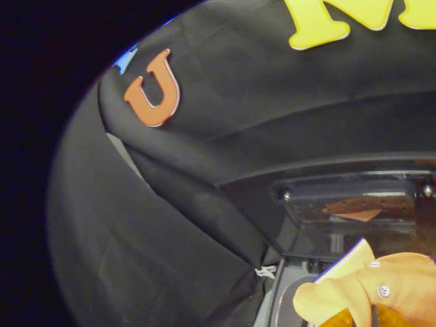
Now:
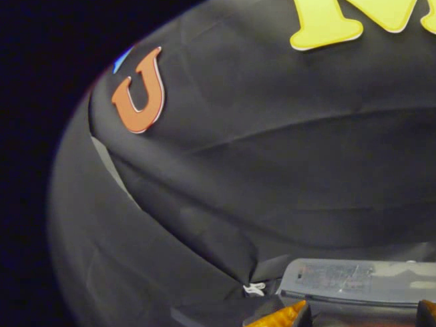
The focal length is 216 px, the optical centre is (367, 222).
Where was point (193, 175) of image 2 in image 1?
[208, 163]
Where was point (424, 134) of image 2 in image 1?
[416, 116]
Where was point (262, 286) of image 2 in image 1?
[273, 269]
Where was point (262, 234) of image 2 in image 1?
[274, 217]
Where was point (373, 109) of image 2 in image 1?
[367, 96]
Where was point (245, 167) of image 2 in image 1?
[256, 153]
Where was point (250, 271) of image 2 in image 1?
[262, 254]
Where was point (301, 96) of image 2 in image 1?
[304, 88]
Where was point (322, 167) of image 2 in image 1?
[326, 150]
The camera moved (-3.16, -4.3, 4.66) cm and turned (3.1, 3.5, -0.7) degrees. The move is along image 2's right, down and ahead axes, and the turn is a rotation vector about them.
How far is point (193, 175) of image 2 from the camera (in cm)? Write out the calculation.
Match in image 1: (208, 163)
Lens distortion: too large to triangulate
Depth ~ 50.7 cm
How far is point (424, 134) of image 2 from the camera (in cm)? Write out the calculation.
Match in image 1: (416, 116)
Lens distortion: too large to triangulate
Depth ~ 41.4 cm
